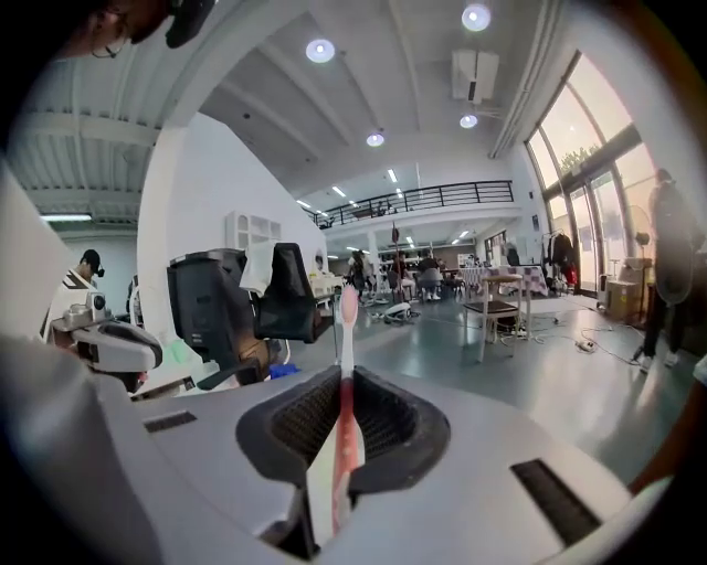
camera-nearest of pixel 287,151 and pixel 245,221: pixel 245,221
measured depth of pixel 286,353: 5.0ft
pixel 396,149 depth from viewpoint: 15.0ft
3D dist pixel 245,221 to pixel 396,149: 17.5ft
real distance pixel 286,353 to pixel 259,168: 11.0ft
